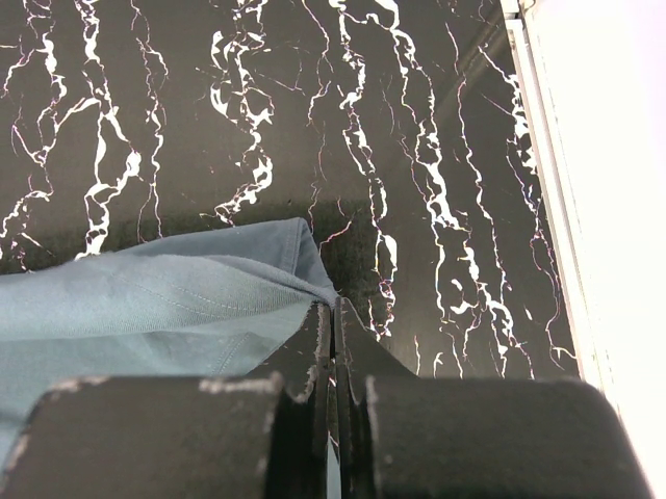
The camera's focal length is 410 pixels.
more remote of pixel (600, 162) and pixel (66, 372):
Pixel (600, 162).
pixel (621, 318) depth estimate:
368 mm.
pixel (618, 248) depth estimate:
366 mm.
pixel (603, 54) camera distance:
357 mm.
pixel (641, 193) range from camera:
337 mm.
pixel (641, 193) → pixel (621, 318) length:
114 mm.
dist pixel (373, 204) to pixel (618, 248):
228 mm.
